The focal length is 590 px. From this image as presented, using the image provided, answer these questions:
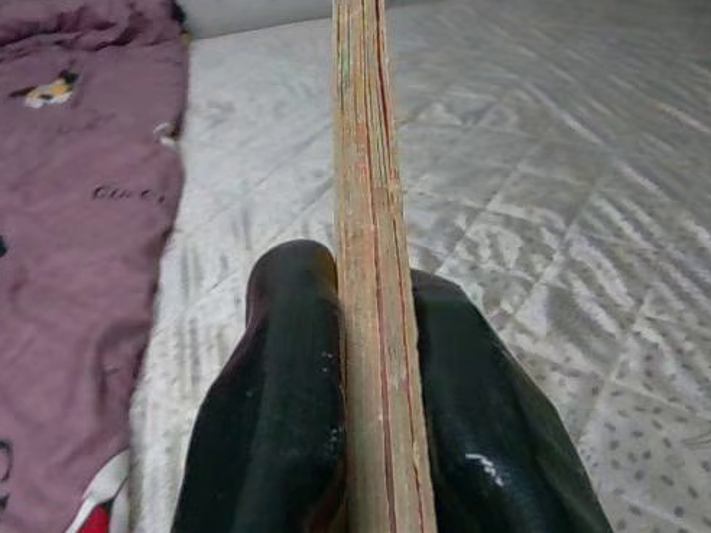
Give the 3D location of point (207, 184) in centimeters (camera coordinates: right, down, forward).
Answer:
(-20.2, -11.2, 78.7)

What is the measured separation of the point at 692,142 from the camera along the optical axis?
78.1cm

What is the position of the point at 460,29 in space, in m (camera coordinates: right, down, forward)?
(0.206, -0.470, 1.163)

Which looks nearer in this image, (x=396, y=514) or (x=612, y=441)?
(x=396, y=514)

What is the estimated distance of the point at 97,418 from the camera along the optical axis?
1.535ft

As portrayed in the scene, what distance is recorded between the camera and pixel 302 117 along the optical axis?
0.915m

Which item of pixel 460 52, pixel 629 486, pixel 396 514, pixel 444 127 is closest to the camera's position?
pixel 396 514

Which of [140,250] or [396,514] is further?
[140,250]

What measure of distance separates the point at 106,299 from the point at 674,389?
0.517 m

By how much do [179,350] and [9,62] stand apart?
2.844 ft

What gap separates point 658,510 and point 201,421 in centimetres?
44.6

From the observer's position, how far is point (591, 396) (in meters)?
0.492

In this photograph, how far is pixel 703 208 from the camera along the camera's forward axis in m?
0.672

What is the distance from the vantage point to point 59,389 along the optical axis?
19.27 inches

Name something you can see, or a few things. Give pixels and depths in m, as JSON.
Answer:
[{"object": "thin book", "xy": [370, 189], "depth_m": 0.093}]

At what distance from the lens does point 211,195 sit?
0.763m

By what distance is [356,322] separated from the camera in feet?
0.255

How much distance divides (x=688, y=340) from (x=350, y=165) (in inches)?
20.62
